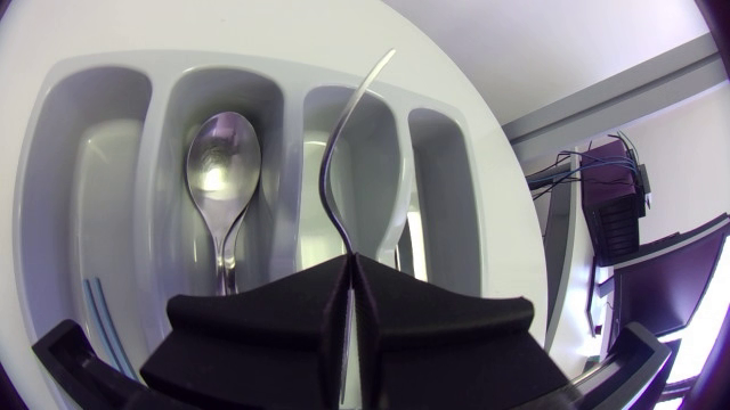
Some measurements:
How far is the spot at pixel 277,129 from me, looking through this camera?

12.0 cm

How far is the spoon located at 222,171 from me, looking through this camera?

12.7 cm

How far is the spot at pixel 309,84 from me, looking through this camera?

12.3 cm

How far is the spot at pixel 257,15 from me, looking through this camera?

18.3 cm

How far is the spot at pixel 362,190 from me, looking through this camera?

17.0 cm

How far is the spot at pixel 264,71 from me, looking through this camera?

11.2 cm

